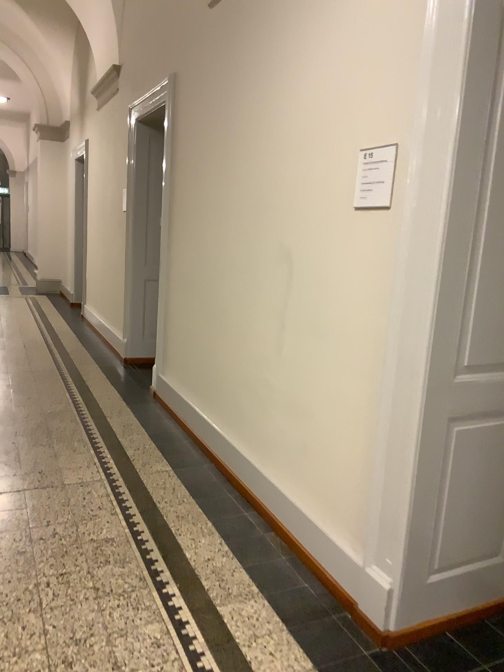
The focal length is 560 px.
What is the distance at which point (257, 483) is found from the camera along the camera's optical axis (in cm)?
285

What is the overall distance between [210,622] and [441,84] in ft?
6.50

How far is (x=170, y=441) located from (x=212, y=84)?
232cm

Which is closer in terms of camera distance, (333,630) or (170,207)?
(333,630)

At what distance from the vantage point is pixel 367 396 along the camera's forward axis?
212cm

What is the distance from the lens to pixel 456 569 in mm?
2045

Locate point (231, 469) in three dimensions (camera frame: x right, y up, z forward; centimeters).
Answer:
(-11, -81, 319)

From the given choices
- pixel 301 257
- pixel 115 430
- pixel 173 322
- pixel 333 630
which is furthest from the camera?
pixel 173 322

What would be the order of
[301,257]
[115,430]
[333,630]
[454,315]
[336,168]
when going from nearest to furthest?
[454,315], [333,630], [336,168], [301,257], [115,430]

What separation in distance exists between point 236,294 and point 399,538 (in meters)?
1.68

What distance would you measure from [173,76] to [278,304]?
258cm

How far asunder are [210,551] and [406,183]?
1739mm

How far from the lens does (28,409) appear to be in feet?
13.5

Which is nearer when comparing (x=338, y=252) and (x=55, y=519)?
(x=338, y=252)

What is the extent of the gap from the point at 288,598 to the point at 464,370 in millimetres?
1122

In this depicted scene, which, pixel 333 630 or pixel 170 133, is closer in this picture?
pixel 333 630

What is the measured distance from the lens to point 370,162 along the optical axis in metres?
2.06

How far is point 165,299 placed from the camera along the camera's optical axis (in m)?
4.35

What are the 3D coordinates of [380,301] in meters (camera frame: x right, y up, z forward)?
(0.47, 0.10, 2.03)

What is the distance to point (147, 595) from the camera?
2146 millimetres

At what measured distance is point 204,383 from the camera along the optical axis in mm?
3650

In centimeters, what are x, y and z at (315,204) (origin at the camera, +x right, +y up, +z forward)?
(28, 54, 241)

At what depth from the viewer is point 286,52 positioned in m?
2.63
